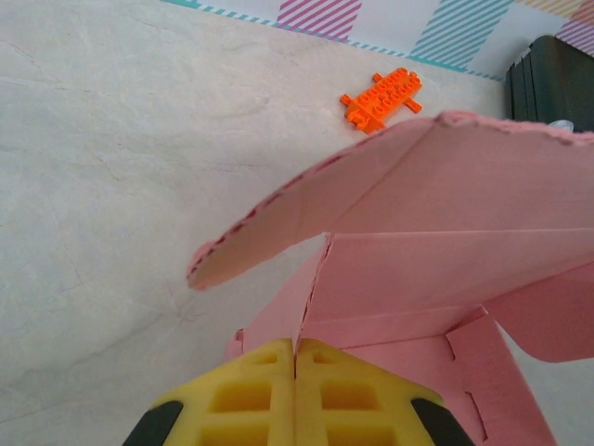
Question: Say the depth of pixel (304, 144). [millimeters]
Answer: 300

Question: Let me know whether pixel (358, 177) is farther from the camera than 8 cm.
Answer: no

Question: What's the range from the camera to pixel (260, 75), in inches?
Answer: 13.1

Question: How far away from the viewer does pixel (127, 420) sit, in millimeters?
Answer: 166

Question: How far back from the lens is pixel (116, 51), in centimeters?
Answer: 29.4

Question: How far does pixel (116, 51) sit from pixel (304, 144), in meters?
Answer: 0.171

